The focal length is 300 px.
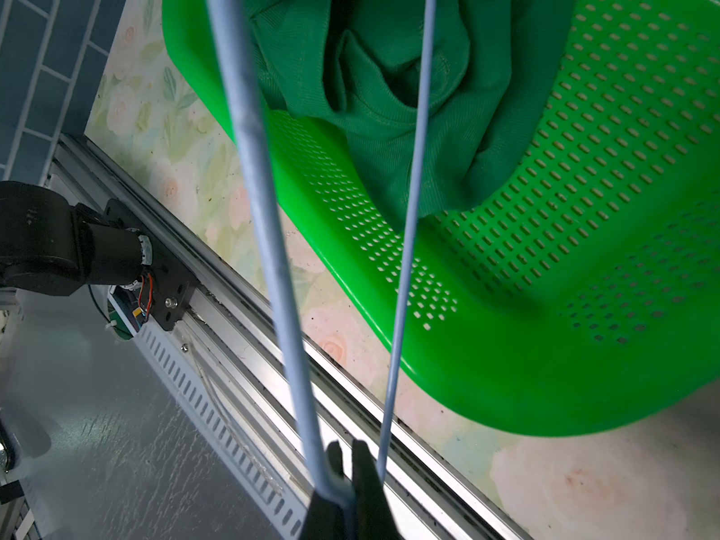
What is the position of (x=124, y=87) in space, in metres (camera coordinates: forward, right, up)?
(0.414, -0.334, 0.239)

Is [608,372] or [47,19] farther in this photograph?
[47,19]

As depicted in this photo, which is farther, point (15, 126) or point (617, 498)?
point (15, 126)

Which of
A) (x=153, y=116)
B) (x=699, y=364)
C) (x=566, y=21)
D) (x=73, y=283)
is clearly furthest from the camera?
(x=153, y=116)

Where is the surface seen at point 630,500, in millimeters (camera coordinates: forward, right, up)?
(184, 158, -126)

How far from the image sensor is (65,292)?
28.6 centimetres

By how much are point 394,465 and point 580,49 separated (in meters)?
0.30

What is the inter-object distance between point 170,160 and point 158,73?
0.12 m

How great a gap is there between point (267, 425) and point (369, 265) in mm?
211

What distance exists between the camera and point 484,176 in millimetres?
213

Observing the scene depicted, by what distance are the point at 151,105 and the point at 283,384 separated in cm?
37.9

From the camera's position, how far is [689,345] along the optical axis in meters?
0.11

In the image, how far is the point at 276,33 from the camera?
20.9cm

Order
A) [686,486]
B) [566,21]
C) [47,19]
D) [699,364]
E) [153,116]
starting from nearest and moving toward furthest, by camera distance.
[699,364]
[686,486]
[566,21]
[153,116]
[47,19]

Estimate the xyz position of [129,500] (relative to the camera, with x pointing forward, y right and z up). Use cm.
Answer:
(35.2, -29.0, -26.9)

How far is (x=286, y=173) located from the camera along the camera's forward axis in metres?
0.17

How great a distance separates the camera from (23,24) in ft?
1.30

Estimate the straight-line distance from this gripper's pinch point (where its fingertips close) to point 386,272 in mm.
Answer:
90

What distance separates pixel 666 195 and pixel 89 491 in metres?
0.66

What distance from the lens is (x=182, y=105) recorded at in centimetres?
36.2

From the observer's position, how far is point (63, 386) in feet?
1.40

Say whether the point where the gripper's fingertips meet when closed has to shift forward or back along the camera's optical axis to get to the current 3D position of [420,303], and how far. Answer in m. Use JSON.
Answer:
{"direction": "forward", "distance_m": 0.075}

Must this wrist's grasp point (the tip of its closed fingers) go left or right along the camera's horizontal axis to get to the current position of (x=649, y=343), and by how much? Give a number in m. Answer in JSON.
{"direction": "right", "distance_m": 0.111}

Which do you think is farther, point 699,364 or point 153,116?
point 153,116

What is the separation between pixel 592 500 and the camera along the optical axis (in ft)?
0.63

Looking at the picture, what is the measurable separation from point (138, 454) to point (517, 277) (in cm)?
45.5

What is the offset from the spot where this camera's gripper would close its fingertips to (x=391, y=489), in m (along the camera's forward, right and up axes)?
(0.140, 0.030, -0.106)
